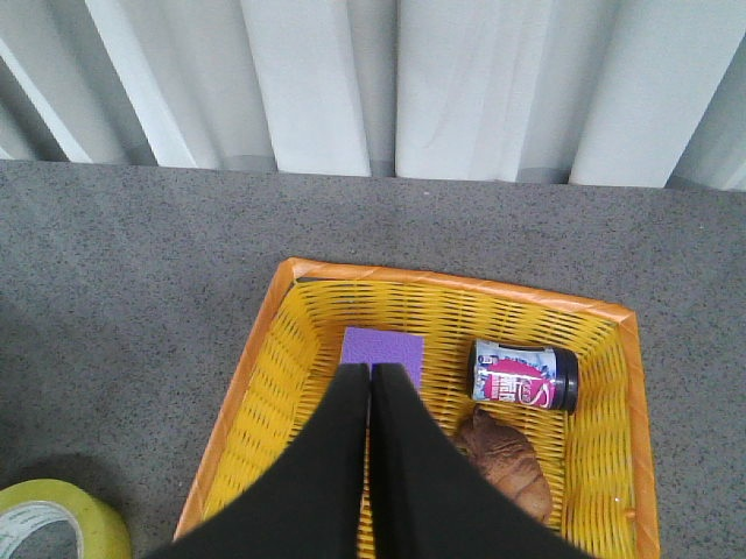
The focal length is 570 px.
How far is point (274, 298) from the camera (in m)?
0.454
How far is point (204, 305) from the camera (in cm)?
53.3
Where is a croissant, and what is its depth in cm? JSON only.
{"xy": [498, 448], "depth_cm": 41.5}
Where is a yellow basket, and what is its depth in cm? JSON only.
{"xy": [595, 451], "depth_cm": 41.3}
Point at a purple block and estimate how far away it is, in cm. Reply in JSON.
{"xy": [368, 346], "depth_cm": 42.7}
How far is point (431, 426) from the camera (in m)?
0.087
